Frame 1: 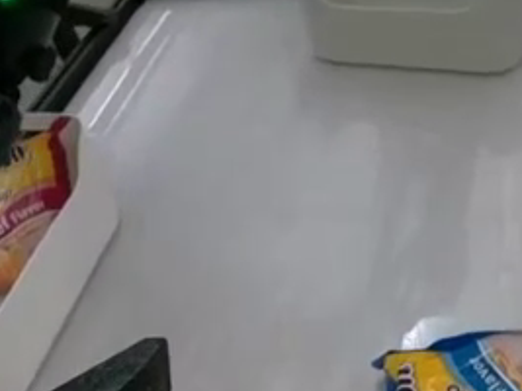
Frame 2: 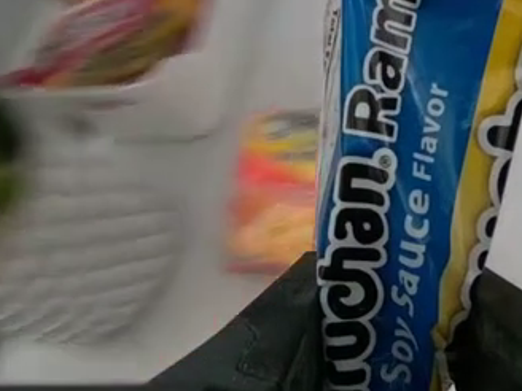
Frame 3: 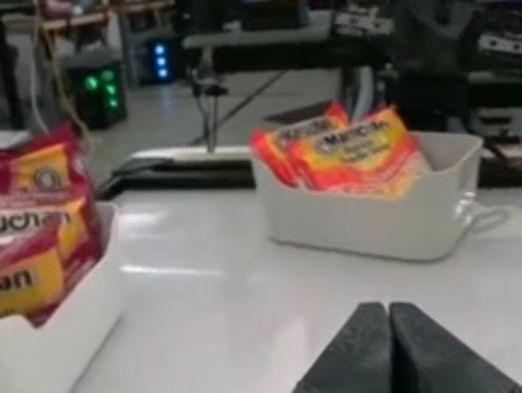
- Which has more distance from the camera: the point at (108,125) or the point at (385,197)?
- The point at (108,125).
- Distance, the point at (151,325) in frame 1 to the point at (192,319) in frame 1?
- 2.7 cm.
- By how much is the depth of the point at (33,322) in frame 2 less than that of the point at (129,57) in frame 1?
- 34.0 cm.
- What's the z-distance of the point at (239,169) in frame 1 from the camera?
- 49.4 cm.
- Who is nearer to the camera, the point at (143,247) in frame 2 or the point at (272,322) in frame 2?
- The point at (272,322) in frame 2.
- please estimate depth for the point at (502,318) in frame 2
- 7.1 cm.
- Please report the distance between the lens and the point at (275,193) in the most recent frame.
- 60.2 cm.
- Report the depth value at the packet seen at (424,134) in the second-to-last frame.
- 7.3 cm.
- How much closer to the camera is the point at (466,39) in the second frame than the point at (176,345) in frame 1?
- 31.9 cm.
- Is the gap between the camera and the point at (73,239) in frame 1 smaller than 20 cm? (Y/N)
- N.
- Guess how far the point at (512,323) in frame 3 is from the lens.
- 43.8 cm.
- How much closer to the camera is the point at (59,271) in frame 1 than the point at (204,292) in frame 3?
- 13.2 cm.
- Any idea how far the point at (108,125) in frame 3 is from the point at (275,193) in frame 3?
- 481.8 cm.
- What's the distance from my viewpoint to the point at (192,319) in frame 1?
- 40.0 cm.
